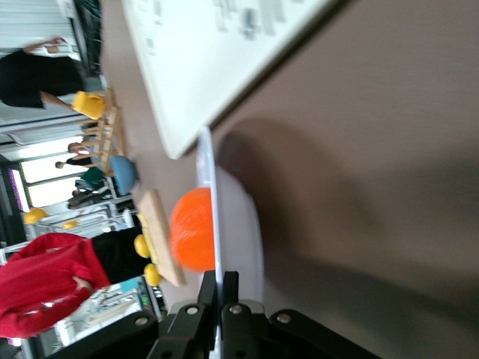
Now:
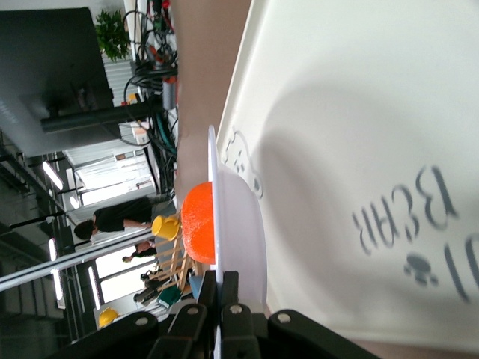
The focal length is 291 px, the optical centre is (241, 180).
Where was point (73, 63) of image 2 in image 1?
out of view
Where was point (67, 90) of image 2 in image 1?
out of view
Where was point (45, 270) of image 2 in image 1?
out of view
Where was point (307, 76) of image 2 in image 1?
out of view
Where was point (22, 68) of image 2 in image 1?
out of view
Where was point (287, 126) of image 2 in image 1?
out of view
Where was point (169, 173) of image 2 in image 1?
[95, 45]
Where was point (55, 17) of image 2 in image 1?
out of view
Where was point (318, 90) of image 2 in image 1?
out of view
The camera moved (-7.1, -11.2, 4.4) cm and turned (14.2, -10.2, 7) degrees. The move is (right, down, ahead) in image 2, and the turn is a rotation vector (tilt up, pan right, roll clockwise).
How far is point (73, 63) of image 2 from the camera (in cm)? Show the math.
Same point in image 1: out of view, so can't triangulate
Depth by eye ≈ 71.2 cm
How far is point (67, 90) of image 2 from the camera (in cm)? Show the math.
Same point in image 1: out of view, so can't triangulate
Depth by eye ≈ 75.7 cm
